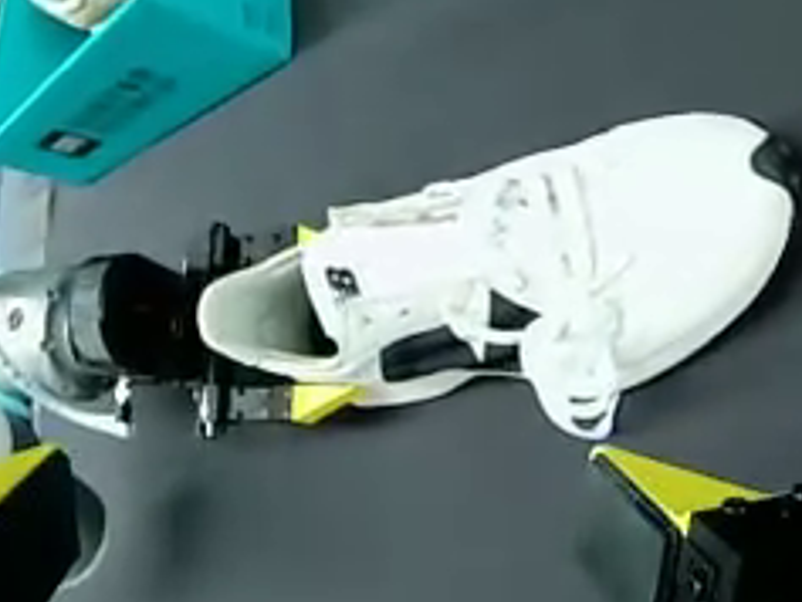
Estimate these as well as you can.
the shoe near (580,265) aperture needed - 0.10m.
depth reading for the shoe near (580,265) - 0.27m.
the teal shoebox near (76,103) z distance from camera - 0.59m.
